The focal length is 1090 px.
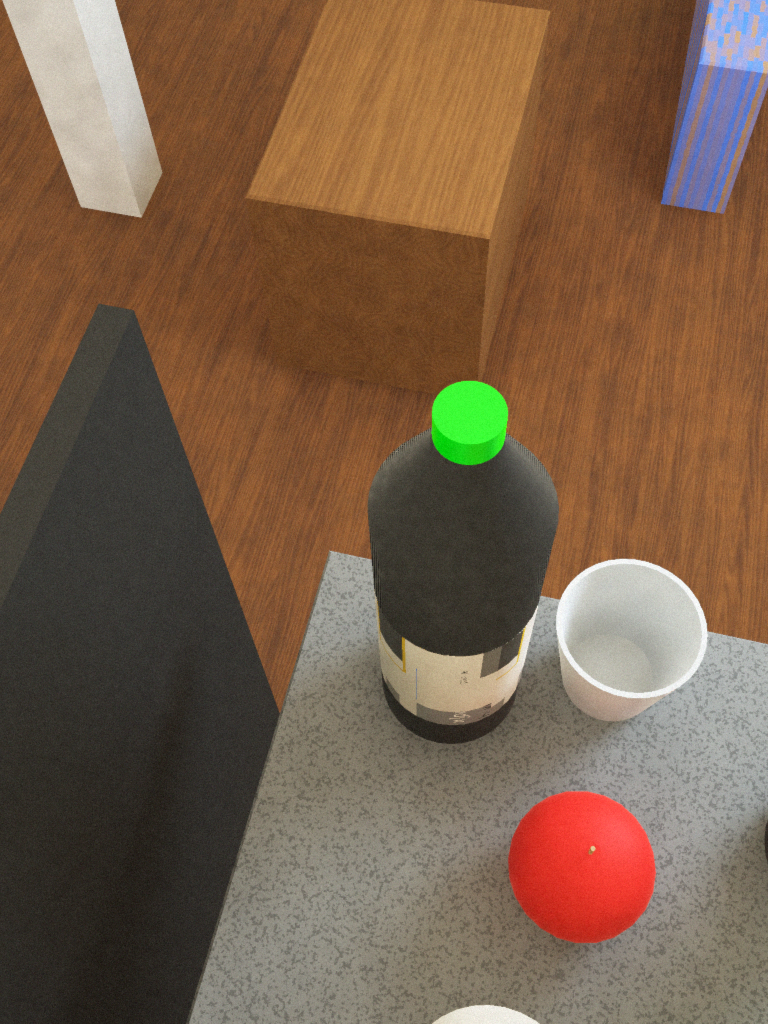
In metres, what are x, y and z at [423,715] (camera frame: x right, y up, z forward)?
(0.023, -0.121, 0.646)

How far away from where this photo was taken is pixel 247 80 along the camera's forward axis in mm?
2165

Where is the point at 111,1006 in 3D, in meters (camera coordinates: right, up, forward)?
(-0.197, -0.358, 0.788)

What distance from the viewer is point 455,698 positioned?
23.86 inches

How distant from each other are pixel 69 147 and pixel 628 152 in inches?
39.99

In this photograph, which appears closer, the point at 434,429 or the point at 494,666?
the point at 434,429

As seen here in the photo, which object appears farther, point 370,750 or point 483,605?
point 370,750

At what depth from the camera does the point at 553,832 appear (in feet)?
1.933

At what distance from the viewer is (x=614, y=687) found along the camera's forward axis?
69.5cm

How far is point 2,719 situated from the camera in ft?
1.704

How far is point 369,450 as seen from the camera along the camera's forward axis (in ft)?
5.744

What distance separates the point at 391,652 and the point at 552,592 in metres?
1.061

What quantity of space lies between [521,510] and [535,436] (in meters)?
1.305

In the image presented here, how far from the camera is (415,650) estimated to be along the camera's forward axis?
0.558m

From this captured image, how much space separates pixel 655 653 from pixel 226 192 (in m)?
1.568

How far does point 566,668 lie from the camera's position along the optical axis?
2.112ft

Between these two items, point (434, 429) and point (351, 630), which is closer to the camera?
point (434, 429)

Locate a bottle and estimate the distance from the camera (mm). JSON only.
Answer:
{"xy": [458, 565], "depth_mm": 472}
